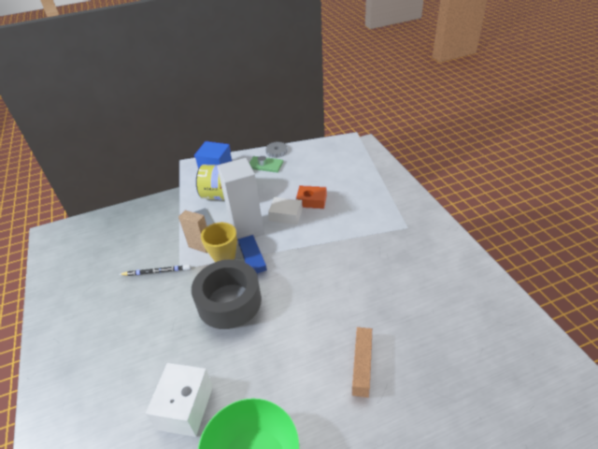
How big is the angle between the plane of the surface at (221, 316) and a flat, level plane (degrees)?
88
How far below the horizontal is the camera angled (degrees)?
43
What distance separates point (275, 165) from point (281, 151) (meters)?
0.06
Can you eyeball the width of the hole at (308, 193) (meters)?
0.02
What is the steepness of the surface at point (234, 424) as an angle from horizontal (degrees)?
57
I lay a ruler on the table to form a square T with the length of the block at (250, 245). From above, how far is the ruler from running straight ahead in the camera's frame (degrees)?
70
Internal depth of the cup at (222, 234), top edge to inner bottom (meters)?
0.06
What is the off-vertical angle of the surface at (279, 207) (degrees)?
90
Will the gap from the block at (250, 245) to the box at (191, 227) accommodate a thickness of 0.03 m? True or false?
true
